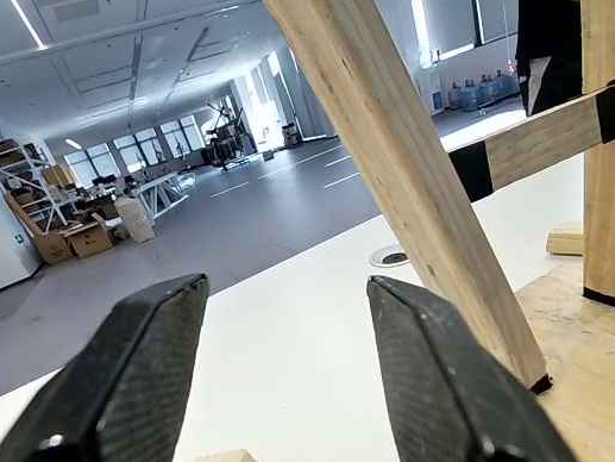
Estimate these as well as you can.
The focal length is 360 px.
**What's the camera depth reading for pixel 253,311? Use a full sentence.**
The distance between the lens and pixel 253,311 is 393 mm.

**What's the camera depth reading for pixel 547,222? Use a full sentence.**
The distance between the lens and pixel 547,222 is 391 mm.

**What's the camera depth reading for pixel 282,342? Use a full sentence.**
The distance between the lens and pixel 282,342 is 320 mm.

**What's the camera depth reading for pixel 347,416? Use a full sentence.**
The distance between the lens and pixel 347,416 is 221 mm.

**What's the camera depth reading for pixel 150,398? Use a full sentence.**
The distance between the lens and pixel 150,398 is 61 mm.

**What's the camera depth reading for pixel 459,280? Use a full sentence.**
The distance between the lens and pixel 459,280 is 153 mm.

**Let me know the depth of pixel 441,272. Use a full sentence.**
The estimated depth of pixel 441,272 from the camera is 161 mm.

